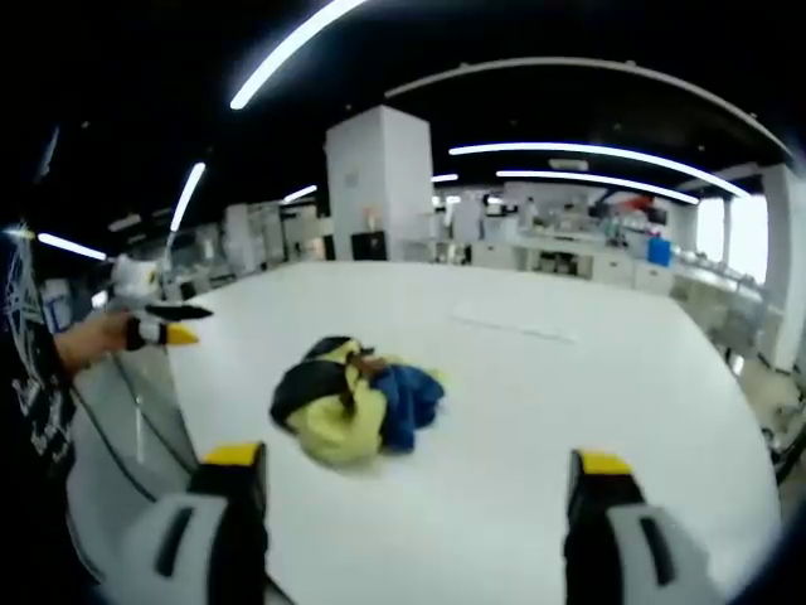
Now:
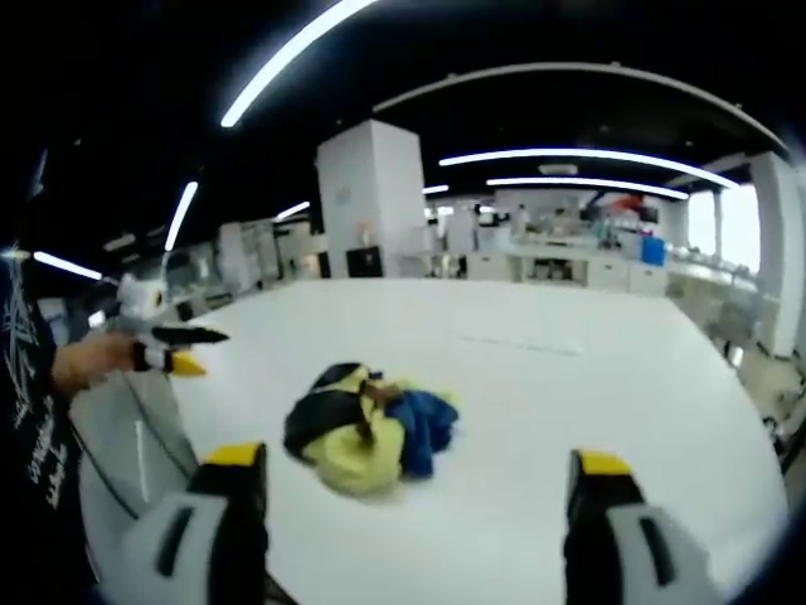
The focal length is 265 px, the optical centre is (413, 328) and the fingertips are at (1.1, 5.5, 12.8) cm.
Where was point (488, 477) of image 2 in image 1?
[470, 456]
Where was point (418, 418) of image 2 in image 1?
[402, 392]
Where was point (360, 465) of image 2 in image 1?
[340, 435]
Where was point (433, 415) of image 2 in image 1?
[418, 390]
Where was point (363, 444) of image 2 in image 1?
[345, 414]
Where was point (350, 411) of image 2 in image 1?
[336, 381]
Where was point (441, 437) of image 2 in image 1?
[425, 413]
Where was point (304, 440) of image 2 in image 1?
[289, 408]
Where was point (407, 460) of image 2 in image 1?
[388, 433]
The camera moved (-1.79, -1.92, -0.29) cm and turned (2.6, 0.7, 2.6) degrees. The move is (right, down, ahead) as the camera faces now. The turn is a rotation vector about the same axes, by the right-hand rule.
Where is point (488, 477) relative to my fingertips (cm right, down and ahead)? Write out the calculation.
Match in image 1: (470, 456)
Lens distortion: too large to triangulate
Depth by eye ≈ 25.5 cm
Right of the camera ≈ 8.3 cm
Down from the camera ≈ 16.6 cm
Offset = (right, down, depth) - fingertips = (8.3, 16.6, 25.5) - (1.1, 5.5, 12.8) = (7.2, 11.1, 12.7) cm
If I closed now, would that point be between the fingertips? no
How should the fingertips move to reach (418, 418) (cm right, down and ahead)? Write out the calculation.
Match in image 1: (402, 392)
Lens distortion: small
Without the rotation = (402, 392) rotated by (-2.6, -0.7, -2.6) degrees = (402, 405)
Shift in x = 402 - 418 = -16 px
Pixels from centre = 402 - 413 = -11 px
Depth = (focal length · move right - pixels from centre · move ahead) / shift = (265 · (-1.79) - (-11) · (-0.29)) / (-16) = (-474.35 - 3.19) / (-16) = -477.54 / (-16) = 29.8 cm
Right of the camera ≈ 0.5 cm
Down from the camera ≈ 10.5 cm
Offset = (right, down, depth) - fingertips = (0.5, 10.5, 29.8) - (1.1, 5.5, 12.8) = (-0.6, 5.0, 17.0) cm
If I closed now, would that point be between the fingertips? no
